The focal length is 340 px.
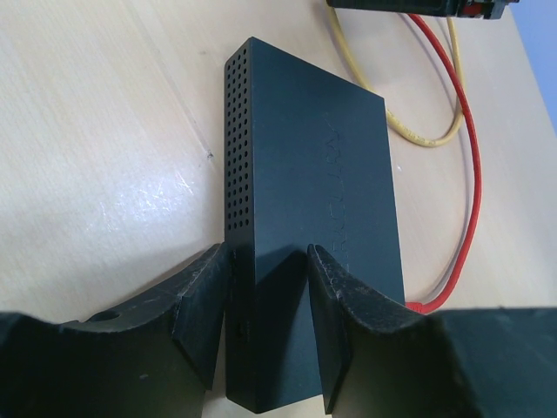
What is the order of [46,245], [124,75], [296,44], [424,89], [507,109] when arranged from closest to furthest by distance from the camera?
[46,245], [124,75], [296,44], [424,89], [507,109]

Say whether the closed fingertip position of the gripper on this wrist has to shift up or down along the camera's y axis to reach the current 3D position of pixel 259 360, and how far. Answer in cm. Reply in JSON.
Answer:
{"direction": "down", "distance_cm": 4.0}

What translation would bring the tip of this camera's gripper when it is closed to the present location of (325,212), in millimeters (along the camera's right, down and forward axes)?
(27, -17, 15)

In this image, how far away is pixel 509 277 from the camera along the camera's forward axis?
0.342 meters

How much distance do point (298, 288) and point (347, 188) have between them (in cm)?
6.1

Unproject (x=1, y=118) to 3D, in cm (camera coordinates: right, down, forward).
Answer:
(-9.4, -3.2, 11.4)

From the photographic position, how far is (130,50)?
0.144m

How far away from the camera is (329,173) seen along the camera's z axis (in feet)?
0.562

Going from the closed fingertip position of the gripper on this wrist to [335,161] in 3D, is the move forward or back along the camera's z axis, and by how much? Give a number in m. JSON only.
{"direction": "forward", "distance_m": 0.027}

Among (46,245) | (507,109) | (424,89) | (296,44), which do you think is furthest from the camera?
(507,109)

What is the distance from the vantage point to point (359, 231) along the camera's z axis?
0.581ft

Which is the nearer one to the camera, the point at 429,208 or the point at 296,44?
the point at 296,44

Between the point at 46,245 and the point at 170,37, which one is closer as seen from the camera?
the point at 46,245

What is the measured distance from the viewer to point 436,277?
0.260 m

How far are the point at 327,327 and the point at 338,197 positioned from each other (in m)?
0.102

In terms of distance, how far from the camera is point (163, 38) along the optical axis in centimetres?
15.4

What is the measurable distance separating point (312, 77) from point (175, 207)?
9.6 cm

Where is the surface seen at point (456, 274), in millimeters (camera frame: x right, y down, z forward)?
(137, 48, 264)

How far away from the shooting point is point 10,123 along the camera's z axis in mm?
115

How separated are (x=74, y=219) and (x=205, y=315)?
0.206ft

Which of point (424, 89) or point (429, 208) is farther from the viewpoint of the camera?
point (424, 89)

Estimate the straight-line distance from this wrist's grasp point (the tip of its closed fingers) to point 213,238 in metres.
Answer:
0.025

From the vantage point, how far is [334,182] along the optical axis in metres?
0.172

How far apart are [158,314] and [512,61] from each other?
589 mm

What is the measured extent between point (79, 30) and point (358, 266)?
15.9 centimetres

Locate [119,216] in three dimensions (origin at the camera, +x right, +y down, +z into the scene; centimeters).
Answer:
(-6.2, 0.1, 13.1)

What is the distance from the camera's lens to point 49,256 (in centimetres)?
11.5
